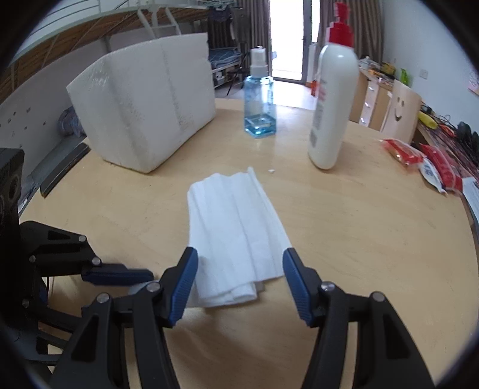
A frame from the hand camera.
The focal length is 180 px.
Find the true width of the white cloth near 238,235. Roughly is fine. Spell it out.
eight centimetres
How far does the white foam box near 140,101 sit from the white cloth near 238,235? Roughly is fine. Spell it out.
seventeen centimetres
